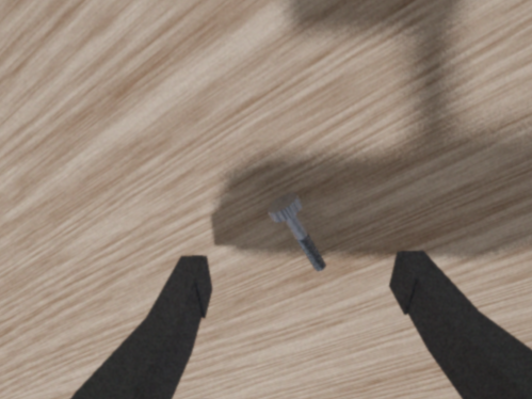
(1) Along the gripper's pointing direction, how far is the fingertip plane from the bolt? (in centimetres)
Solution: 1.0
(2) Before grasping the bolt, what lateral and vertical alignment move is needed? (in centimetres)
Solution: left by 0.5; up by 2.1
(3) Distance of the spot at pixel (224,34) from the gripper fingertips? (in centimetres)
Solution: 9.0
